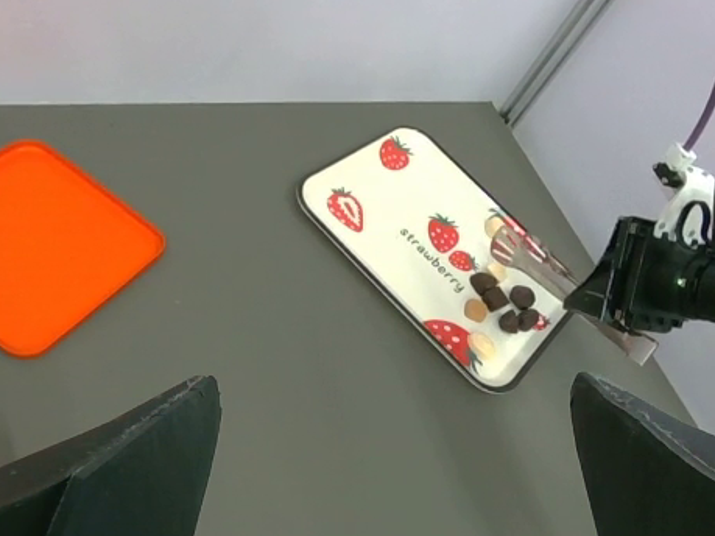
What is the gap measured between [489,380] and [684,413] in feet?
1.048

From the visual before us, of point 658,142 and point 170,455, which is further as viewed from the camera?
point 658,142

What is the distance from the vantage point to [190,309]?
2.010 ft

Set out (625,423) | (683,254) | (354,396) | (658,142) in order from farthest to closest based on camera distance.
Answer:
(658,142) → (354,396) → (683,254) → (625,423)

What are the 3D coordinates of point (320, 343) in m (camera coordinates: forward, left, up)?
(0.644, 0.039, -0.080)

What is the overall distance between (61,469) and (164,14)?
0.658 meters

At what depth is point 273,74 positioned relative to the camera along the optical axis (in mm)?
786

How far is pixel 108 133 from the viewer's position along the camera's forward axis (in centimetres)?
69.8

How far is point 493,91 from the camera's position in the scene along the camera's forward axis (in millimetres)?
1008

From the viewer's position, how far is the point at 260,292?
0.653m

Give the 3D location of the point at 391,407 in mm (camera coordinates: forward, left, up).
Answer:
(631, -36, -147)

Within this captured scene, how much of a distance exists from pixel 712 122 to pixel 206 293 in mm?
666

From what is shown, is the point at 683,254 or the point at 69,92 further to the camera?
the point at 69,92

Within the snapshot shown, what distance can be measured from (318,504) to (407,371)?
0.180 meters

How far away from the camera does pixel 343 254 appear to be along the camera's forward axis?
2.371ft

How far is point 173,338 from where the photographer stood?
58.7 centimetres

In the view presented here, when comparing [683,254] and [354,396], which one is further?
[354,396]

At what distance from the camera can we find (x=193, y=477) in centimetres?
13.1

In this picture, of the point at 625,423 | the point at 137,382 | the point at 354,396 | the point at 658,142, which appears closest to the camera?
the point at 625,423

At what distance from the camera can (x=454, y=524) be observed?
583 mm

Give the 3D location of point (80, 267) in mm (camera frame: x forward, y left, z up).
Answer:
(591, 263, 0)

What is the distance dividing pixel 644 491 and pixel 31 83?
28.33 inches

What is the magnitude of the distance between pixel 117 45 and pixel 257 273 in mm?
279
